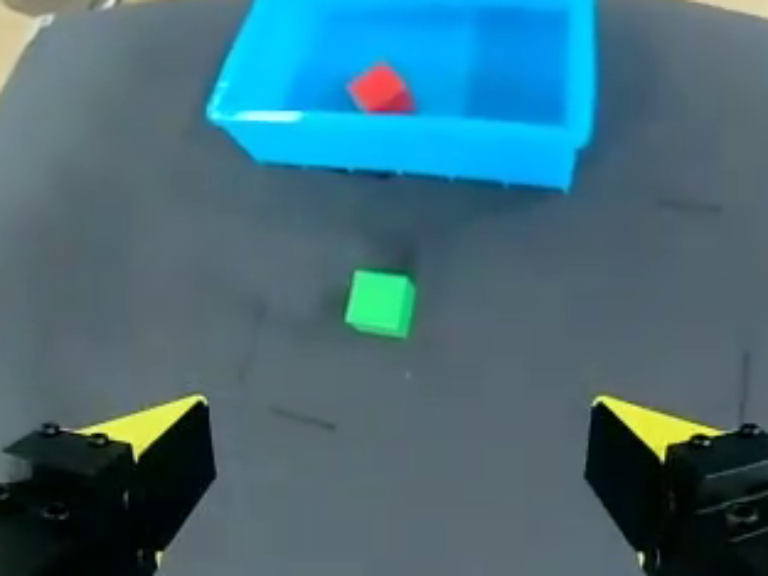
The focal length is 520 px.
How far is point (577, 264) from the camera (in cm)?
29.7
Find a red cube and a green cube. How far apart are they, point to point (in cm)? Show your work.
Red cube: at (377, 89), depth ≈ 33.0 cm
Green cube: at (382, 294), depth ≈ 28.3 cm
Gap in the image plane ≈ 12.5 cm
Depth gap = 33.0 − 28.3 = 4.7 cm
Distance = √(gap in the image plane² + depth gap²) = √(12.5² + 4.7²) = 13.4 cm
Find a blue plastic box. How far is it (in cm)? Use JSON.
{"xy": [481, 16], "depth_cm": 37.5}
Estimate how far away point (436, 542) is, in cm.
25.2
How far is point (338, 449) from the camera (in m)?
0.283
